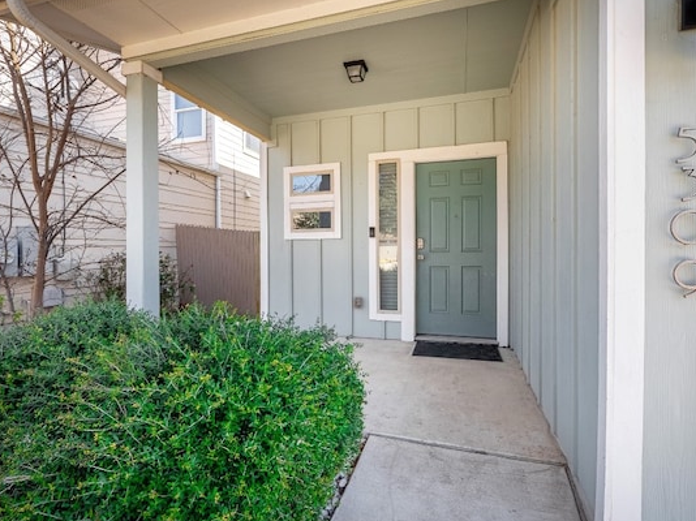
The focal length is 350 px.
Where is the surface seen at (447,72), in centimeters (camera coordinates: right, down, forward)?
(92, -172, 316)

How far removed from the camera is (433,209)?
3.80m

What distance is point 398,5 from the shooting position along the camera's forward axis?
2.06m

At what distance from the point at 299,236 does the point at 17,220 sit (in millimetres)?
2795

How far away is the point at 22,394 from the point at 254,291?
3.92m

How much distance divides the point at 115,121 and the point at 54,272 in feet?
12.2

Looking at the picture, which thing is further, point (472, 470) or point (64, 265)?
point (64, 265)

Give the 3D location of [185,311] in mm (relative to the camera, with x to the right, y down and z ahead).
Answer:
(-745, 237, 1631)

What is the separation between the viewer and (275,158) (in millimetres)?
4360

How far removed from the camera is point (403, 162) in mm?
3823

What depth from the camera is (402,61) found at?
2.99 m

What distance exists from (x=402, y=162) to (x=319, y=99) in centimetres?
112

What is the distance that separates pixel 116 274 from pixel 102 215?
28.9 inches

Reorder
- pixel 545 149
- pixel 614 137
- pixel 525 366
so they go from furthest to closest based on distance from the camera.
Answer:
pixel 525 366 > pixel 545 149 > pixel 614 137

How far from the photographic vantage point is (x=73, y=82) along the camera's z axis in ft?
10.9

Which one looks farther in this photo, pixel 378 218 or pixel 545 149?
pixel 378 218

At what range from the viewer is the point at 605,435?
119 cm

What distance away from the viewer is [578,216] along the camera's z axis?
4.92 feet

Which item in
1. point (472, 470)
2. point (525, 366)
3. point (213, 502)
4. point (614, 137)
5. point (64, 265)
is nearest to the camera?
point (213, 502)

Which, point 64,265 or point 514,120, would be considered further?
point 64,265

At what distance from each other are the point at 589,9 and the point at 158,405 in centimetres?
212

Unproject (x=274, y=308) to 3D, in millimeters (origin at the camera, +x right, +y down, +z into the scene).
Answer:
(-915, 598, 4419)

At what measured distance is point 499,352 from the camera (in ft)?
11.1
